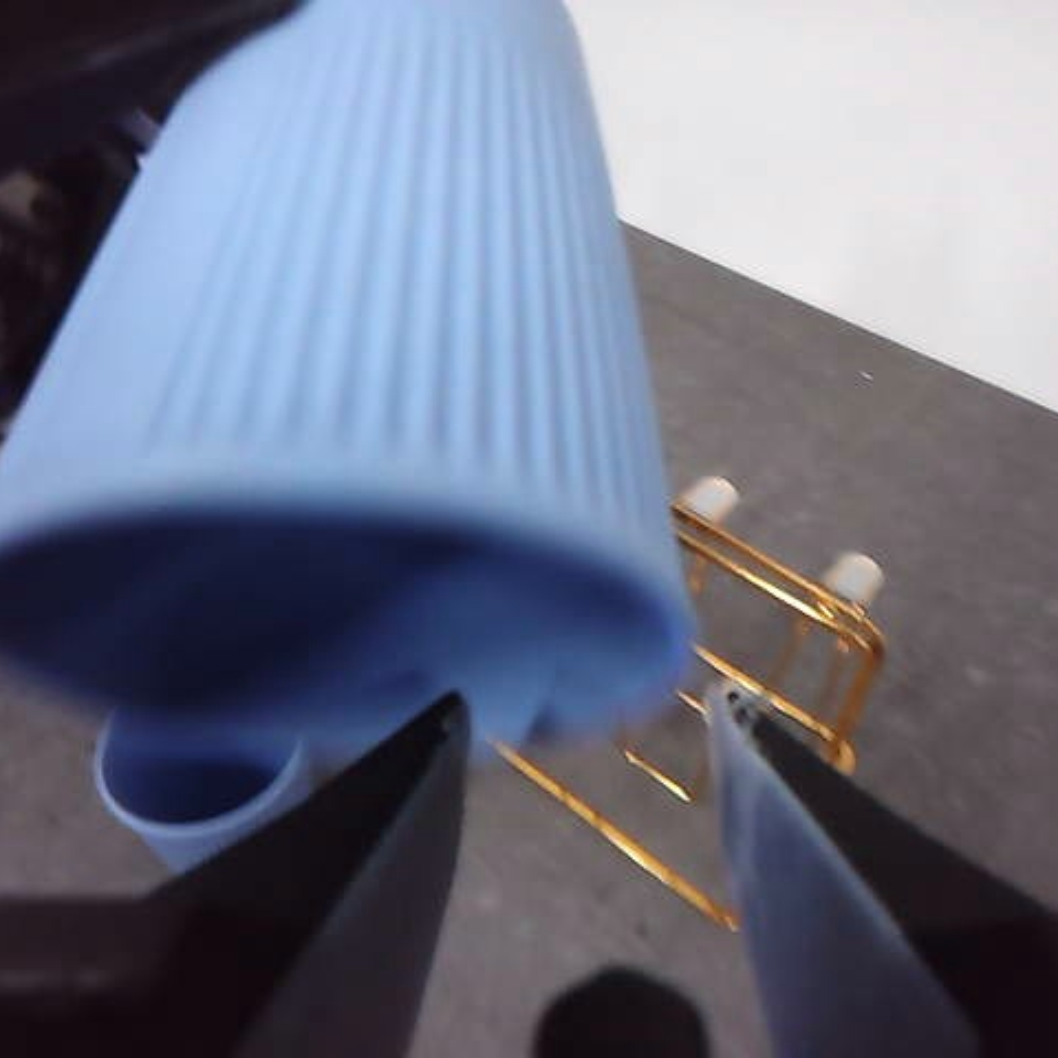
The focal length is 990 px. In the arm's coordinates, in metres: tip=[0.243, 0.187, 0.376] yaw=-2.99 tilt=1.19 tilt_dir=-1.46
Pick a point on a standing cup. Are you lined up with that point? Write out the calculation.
Standing cup: at (197, 781)
Where the gripper would land, going straight down: (607, 717)
Offset right in the picture ≈ -0.162 m
Offset up in the picture ≈ 0.179 m (as if seen from straight overhead; perspective puts the point's pixel below the landing spot)
Picture right, in the arm's axes = (cos(yaw), sin(yaw)) = (cos(-2.99), sin(-2.99)) = (-0.989, -0.151)
Picture up, in the arm's axes = (-sin(yaw), cos(yaw)) = (0.151, -0.989)
Move = offset right × picture right + offset up × picture up = -0.162 × (-0.989, -0.151) + 0.179 × (0.151, -0.989) = (0.187, -0.153) m
Goal = tip + move = (0.243, 0.187) + (0.187, -0.153) = (0.430, 0.034) m
Length of the move = √(0.187² + (-0.153)²) = 0.242 m
Lined up (within 0.02 m)? 0.242 ≥ 0.02, so no
